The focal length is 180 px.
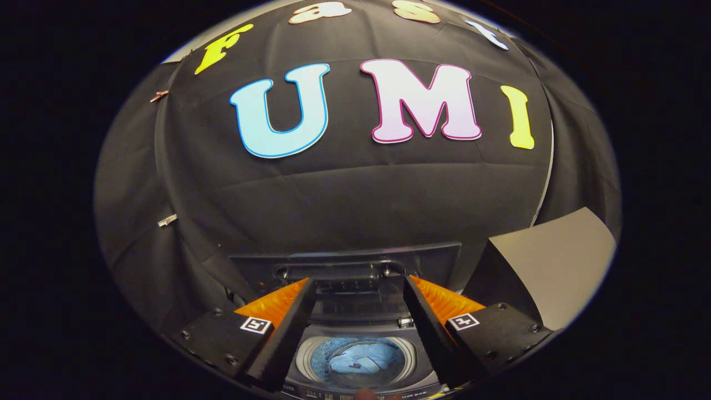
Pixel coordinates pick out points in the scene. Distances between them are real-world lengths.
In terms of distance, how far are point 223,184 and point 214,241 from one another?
35.0 centimetres

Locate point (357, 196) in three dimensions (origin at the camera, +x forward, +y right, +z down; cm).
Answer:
(53.6, -0.9, -3.8)

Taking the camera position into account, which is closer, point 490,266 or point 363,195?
point 490,266

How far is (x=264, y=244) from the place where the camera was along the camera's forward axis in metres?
0.62

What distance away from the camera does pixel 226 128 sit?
1.381 feet

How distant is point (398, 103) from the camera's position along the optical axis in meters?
0.41

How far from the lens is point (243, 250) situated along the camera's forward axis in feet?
2.08

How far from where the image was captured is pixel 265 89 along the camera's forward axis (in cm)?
37.5

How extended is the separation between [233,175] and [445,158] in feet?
2.24

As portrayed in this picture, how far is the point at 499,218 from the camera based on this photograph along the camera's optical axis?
0.58m

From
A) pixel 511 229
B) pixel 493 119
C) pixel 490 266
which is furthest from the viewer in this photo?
pixel 511 229

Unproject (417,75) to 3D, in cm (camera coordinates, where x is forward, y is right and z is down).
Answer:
(36.8, 16.5, -43.5)

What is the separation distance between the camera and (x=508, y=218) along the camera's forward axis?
57.8cm

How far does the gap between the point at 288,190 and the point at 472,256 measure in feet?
2.55

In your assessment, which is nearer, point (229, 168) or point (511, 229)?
point (229, 168)

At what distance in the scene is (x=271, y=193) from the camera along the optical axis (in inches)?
20.71

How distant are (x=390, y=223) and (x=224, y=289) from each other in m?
1.00

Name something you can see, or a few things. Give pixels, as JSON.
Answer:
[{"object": "washer", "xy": [356, 384]}, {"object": "grey panel", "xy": [555, 266]}, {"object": "lid", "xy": [344, 266]}]
